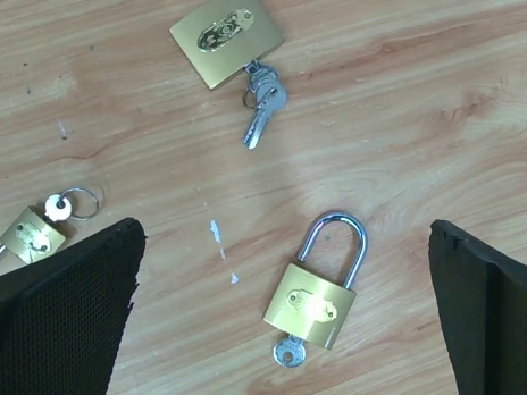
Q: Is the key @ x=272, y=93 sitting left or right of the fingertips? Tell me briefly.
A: left
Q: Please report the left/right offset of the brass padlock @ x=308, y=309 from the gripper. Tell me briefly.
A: From here, 0.7 centimeters to the right.
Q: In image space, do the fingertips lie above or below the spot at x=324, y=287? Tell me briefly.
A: The fingertips appear above the spot at x=324, y=287 in the 2D image.
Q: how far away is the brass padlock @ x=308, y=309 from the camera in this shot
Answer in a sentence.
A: It's roughly 30.0 centimeters from the lens.
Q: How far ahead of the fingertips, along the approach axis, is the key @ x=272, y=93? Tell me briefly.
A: Estimated 15.4 centimeters.
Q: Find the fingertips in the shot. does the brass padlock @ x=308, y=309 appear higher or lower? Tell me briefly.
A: The brass padlock @ x=308, y=309 is lower in the shot.
